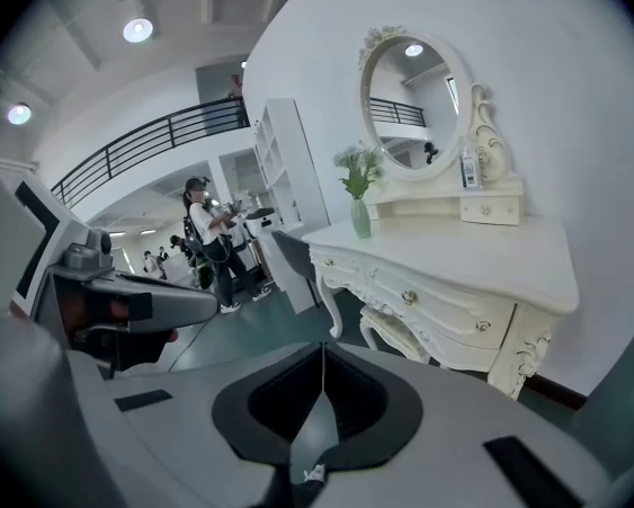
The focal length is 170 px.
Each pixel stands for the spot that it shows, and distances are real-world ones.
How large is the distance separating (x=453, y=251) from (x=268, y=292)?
2160 millimetres

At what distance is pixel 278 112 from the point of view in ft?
3.948

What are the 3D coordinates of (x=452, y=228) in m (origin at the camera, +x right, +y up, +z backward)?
(0.394, 0.079, -0.411)

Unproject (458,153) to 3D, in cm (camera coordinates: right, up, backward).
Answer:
(47.6, 34.8, -42.2)

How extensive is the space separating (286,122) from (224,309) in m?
2.218

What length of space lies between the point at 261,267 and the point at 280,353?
2691 millimetres

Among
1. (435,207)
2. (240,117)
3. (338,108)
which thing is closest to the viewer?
(435,207)

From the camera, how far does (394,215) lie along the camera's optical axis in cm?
75.7

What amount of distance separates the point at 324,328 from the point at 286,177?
1.430 metres

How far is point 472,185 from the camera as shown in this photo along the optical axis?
0.366 m

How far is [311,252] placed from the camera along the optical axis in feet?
3.073

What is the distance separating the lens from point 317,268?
0.989 meters

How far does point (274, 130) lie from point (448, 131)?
1285 mm

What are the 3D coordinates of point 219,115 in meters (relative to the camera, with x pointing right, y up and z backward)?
(-1.978, 2.730, -2.612)

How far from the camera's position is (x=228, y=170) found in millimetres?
3384

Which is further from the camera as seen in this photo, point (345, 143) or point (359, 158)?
point (345, 143)

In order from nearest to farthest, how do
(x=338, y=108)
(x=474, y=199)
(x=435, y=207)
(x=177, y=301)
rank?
(x=177, y=301)
(x=474, y=199)
(x=435, y=207)
(x=338, y=108)

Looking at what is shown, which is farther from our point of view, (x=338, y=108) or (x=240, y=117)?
(x=240, y=117)

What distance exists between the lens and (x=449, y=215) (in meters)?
0.513

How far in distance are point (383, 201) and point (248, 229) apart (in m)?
2.398

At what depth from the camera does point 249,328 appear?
157.9 cm

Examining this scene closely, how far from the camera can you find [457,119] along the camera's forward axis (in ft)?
1.219
